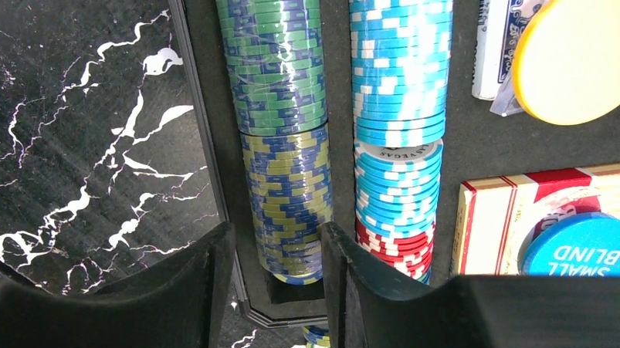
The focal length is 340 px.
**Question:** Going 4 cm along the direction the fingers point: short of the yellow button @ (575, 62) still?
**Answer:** No.

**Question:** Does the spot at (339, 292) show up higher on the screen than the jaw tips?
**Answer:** No.

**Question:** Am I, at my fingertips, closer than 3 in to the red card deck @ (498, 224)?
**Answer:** No.

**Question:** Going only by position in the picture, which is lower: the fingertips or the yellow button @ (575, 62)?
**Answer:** The fingertips.

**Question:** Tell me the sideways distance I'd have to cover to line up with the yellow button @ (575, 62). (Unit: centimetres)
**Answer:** 11 to the right

